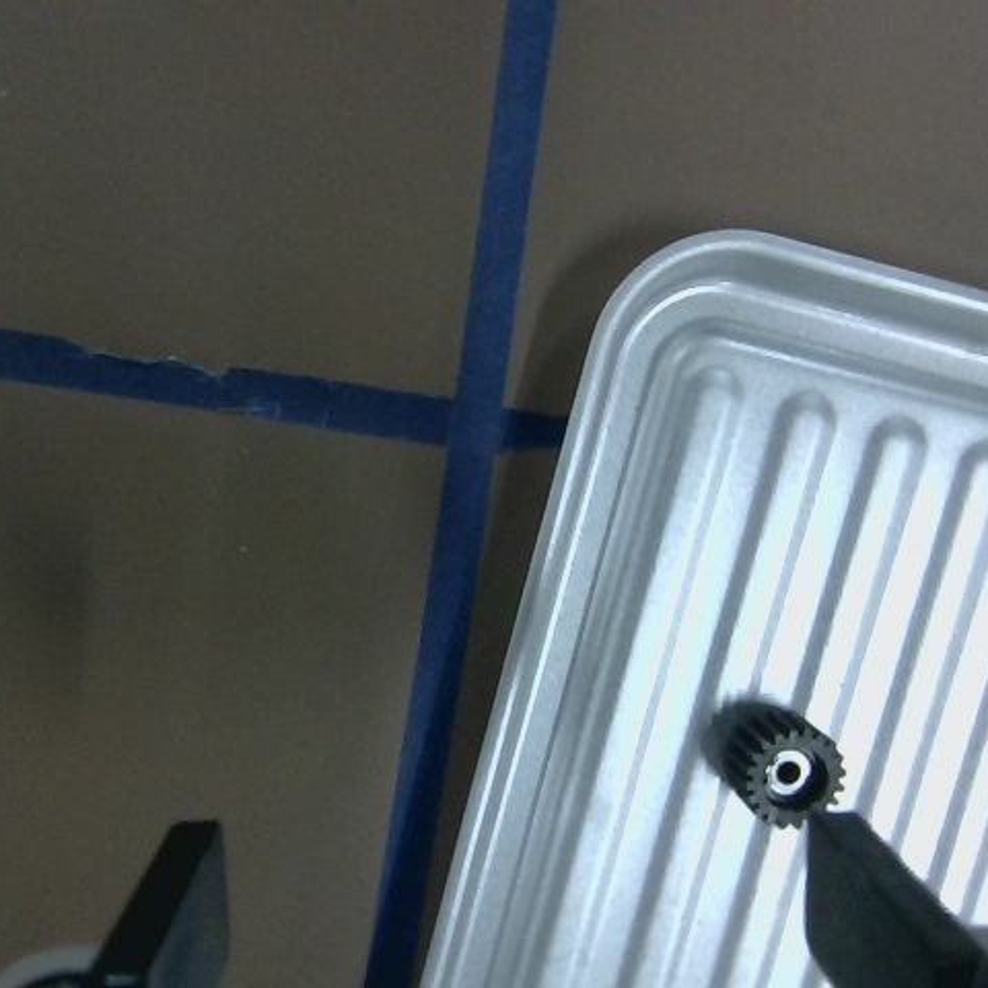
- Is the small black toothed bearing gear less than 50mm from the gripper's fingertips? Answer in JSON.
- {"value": false}
